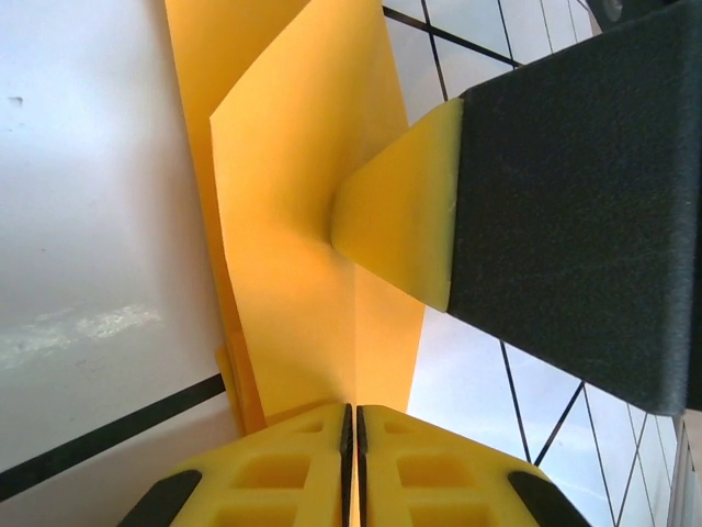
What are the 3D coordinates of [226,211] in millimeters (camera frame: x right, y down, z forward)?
(-26, -11, 90)

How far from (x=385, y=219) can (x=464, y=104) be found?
0.079 ft

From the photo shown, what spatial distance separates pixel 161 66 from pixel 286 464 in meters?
0.08

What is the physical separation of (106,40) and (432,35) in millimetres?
142

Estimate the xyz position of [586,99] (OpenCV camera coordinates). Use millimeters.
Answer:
(34, -24, 62)

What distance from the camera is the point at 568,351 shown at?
0.06 metres

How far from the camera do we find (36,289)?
0.225 feet

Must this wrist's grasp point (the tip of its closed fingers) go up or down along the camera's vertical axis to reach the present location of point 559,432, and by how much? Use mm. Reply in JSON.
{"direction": "down", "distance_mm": 54}

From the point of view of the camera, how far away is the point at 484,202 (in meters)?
0.07

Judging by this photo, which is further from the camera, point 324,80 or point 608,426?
point 608,426

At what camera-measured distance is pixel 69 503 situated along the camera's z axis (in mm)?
68

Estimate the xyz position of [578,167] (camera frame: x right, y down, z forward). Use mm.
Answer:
(33, -14, 62)

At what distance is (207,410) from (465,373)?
0.347 feet

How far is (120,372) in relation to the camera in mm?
76

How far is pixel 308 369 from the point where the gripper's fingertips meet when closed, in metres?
0.02

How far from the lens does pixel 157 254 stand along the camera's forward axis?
0.08 m

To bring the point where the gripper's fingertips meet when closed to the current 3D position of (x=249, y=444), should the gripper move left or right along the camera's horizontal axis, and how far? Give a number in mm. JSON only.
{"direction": "left", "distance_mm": 18}

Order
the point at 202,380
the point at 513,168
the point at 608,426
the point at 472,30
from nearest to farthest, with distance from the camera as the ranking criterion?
1. the point at 513,168
2. the point at 202,380
3. the point at 472,30
4. the point at 608,426

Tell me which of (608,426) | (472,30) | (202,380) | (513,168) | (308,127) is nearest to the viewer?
(513,168)

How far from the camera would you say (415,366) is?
0.14m

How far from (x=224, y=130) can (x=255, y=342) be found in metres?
0.05

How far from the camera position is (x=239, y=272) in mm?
92

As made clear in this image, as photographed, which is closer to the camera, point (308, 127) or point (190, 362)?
point (190, 362)

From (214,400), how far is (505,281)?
61mm

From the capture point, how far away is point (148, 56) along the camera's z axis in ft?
0.29

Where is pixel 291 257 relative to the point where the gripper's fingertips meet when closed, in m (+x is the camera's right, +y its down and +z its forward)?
(-0.015, -0.036, 0.008)

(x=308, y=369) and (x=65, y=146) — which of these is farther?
(x=308, y=369)
